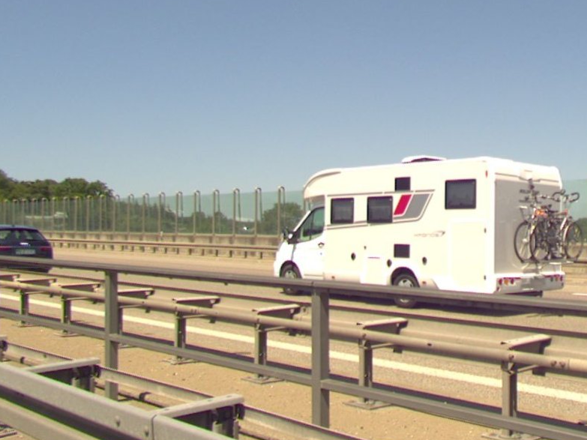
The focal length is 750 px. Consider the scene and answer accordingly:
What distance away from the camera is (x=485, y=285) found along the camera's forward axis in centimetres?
1274

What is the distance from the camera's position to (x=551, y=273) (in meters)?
11.7

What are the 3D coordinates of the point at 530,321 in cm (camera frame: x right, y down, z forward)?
(402, 169, 1232)

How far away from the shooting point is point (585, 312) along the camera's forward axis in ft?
44.2

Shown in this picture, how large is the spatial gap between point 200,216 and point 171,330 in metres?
34.0

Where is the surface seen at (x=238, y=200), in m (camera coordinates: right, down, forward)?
(-2.82, -1.03, 41.78)

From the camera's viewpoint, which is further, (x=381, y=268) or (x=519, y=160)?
(x=381, y=268)

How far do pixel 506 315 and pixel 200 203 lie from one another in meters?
33.9

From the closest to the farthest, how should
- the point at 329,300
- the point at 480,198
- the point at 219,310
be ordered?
the point at 219,310
the point at 480,198
the point at 329,300

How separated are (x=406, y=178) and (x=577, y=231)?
390 cm

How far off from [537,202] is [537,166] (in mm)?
584

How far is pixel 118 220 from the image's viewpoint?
52.5m

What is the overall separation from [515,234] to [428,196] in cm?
215

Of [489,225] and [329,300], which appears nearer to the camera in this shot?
[489,225]

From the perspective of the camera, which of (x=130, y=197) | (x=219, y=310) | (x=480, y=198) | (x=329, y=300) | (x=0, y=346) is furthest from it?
(x=130, y=197)

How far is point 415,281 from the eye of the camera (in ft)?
46.1

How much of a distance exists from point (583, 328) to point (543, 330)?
92cm

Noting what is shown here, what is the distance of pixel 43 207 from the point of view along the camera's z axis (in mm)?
62302

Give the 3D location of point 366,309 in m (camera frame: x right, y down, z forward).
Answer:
(1.42, 1.67, 14.38)

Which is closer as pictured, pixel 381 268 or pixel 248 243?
pixel 381 268

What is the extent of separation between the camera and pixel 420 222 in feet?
46.0

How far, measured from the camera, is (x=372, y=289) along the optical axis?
15.1 m

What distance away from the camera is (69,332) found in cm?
967
